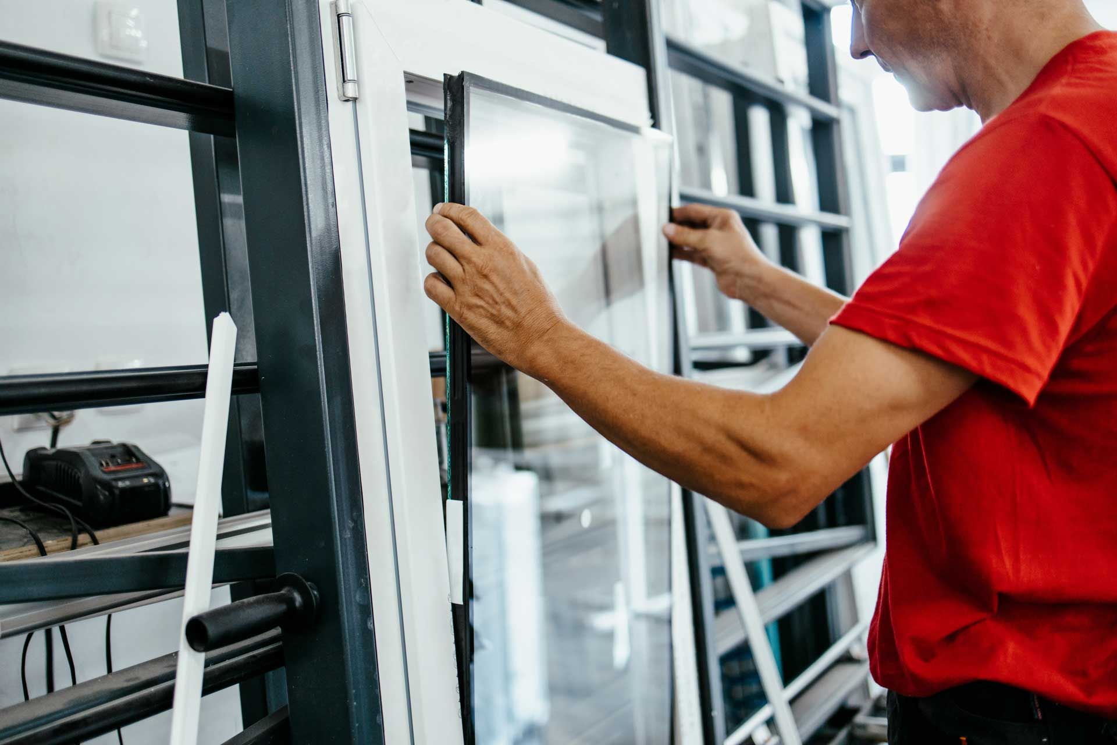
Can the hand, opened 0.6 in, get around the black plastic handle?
no
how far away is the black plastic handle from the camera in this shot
about 33.6 in
